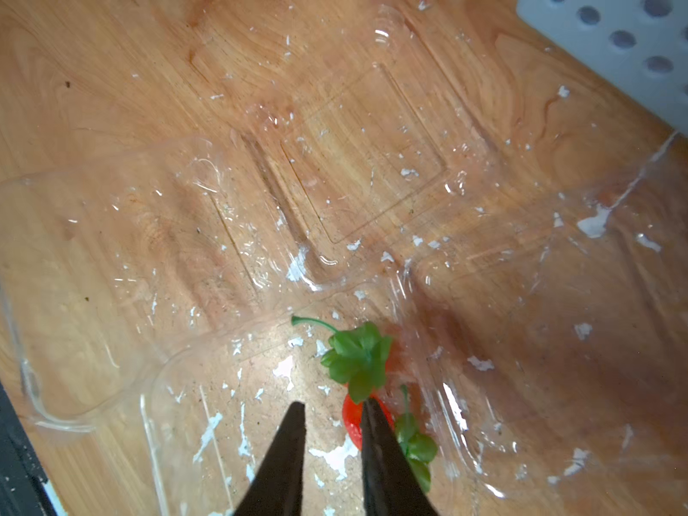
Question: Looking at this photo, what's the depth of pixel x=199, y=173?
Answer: ~7.0 inches.

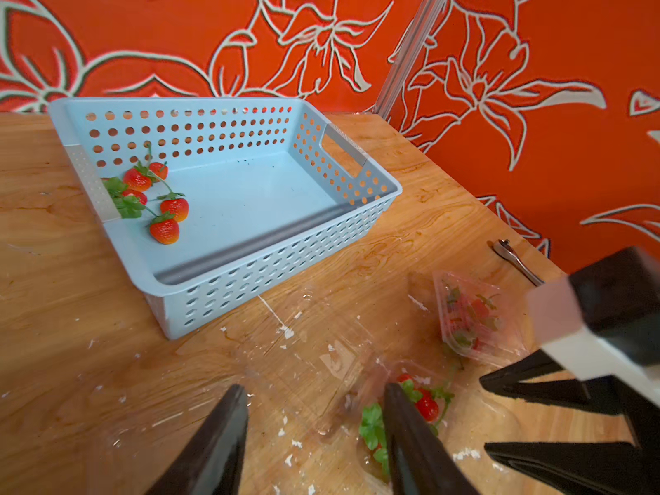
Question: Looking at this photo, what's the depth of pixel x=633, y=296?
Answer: ~4.3 inches.

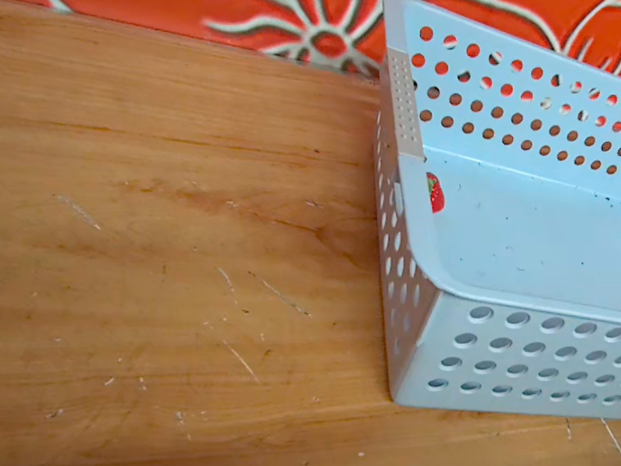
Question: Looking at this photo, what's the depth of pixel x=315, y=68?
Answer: ~17.7 inches.

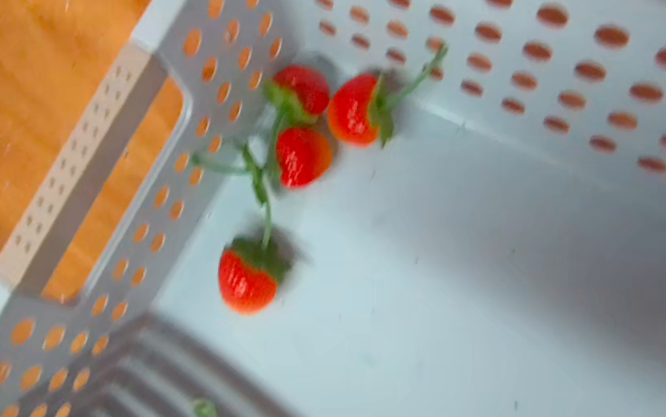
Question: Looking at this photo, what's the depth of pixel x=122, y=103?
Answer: ~6.5 inches.

